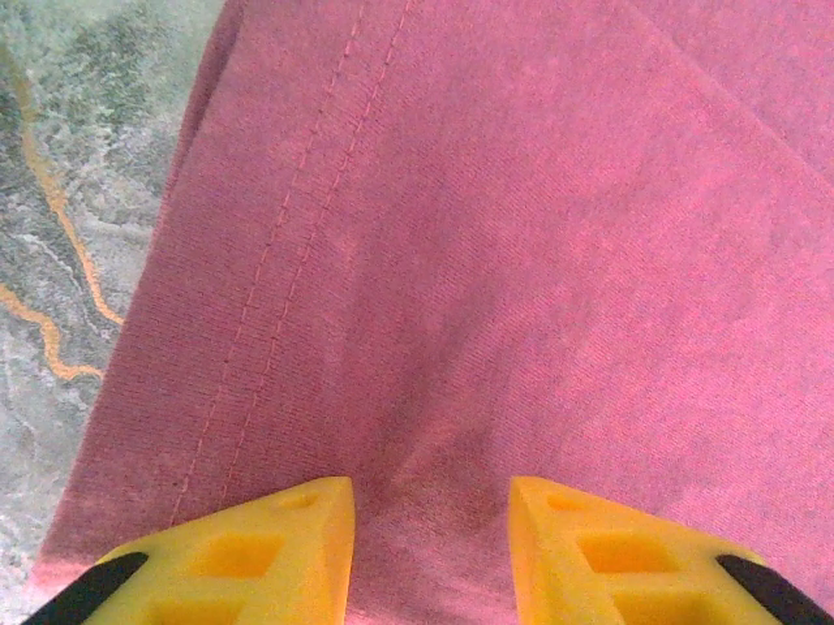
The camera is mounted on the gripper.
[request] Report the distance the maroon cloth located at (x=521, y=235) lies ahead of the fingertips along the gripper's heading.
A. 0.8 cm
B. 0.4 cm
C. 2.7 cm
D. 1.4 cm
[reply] C
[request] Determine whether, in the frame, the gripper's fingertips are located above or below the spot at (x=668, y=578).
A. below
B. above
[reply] B
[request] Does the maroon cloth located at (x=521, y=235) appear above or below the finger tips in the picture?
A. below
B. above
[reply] B
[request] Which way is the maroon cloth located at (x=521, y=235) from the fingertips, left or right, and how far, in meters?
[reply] right: 0.017 m
